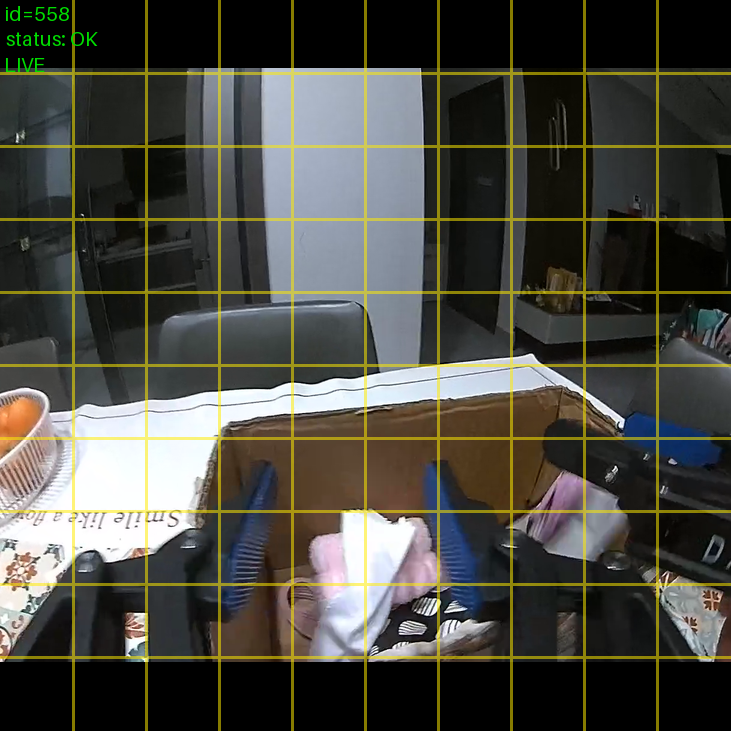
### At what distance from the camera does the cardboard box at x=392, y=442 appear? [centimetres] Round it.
About 22 centimetres

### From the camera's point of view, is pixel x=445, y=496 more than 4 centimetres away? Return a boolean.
True

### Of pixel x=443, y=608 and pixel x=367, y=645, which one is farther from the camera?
Pixel x=443, y=608

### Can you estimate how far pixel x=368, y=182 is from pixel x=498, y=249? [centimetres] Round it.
About 177 centimetres

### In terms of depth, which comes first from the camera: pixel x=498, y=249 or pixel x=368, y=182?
Pixel x=368, y=182

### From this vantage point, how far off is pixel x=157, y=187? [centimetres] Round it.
About 267 centimetres

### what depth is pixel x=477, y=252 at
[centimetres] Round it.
About 296 centimetres

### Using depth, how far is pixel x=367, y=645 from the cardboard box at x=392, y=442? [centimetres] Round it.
About 13 centimetres

